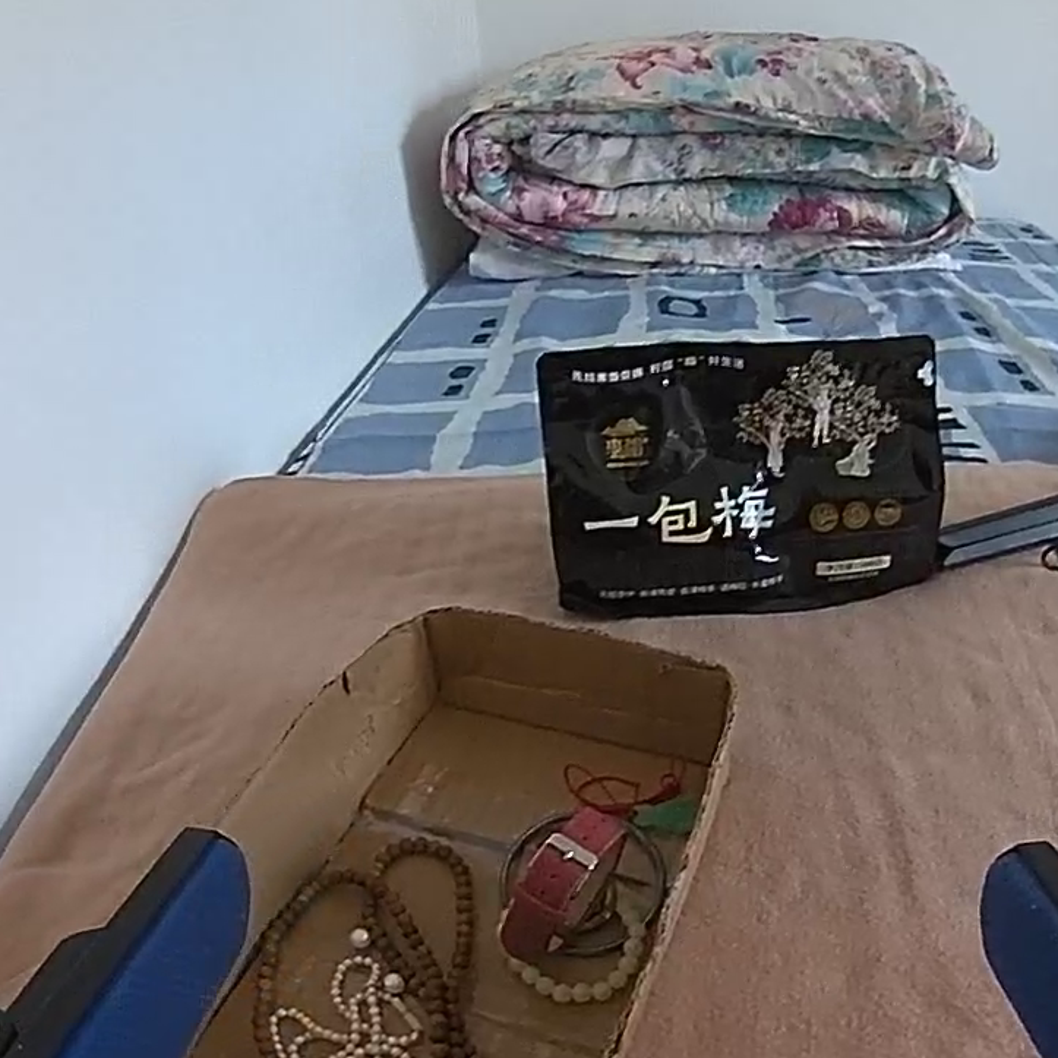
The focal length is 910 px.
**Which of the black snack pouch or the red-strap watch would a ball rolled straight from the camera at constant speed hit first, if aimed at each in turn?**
the red-strap watch

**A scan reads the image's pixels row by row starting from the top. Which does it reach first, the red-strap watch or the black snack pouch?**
the black snack pouch

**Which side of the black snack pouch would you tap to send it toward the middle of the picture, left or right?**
right

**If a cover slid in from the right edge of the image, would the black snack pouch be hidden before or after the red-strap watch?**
before

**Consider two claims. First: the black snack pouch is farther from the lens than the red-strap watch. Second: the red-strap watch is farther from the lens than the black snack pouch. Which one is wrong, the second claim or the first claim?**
the second claim

